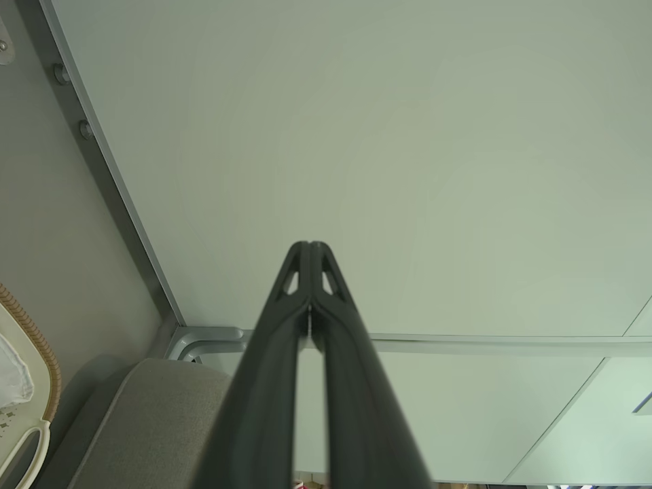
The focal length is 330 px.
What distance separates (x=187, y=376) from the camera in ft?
1.99

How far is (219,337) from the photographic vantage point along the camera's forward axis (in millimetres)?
904

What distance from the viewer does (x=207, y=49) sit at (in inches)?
18.66

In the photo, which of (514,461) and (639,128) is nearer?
(639,128)

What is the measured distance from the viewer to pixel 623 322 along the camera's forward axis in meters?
0.79

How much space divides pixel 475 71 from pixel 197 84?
419 millimetres

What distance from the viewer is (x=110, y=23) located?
451mm

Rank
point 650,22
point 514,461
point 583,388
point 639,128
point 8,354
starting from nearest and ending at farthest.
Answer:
point 8,354 → point 650,22 → point 639,128 → point 583,388 → point 514,461

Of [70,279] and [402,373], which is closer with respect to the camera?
[70,279]

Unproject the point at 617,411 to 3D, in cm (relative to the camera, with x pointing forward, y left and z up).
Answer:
(98.3, -83.5, -48.2)

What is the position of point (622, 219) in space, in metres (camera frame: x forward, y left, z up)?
(0.608, -0.528, 0.045)

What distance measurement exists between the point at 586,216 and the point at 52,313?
0.96 meters

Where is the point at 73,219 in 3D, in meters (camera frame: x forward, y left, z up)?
(0.588, 0.476, 0.047)

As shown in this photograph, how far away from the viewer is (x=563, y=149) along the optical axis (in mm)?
539

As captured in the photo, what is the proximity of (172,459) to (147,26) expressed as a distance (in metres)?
0.65

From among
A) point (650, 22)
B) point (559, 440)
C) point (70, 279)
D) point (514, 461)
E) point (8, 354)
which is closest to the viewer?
point (8, 354)

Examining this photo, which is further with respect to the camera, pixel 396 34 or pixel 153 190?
pixel 153 190

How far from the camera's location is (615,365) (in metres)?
0.84

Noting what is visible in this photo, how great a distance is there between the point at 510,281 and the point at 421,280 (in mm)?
180

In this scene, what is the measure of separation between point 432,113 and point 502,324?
556mm

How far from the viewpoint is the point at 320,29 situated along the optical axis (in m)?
0.46

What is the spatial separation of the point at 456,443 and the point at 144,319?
109.4 cm

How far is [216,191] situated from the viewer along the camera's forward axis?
63.0cm
